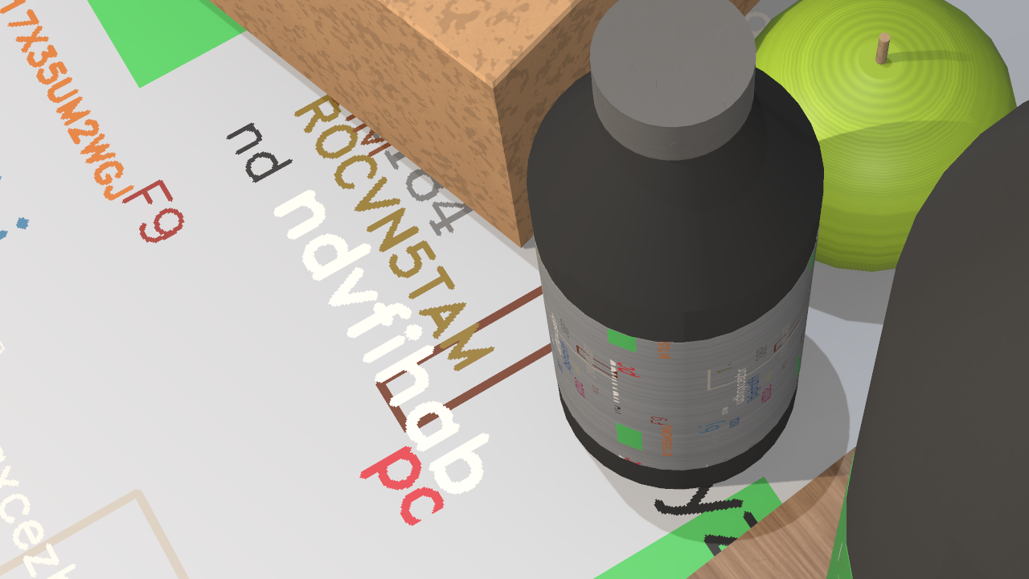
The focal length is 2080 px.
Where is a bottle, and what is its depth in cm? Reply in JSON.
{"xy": [676, 244], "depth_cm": 39.7}
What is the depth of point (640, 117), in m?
0.370
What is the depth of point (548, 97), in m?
0.489
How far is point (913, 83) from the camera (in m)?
0.477
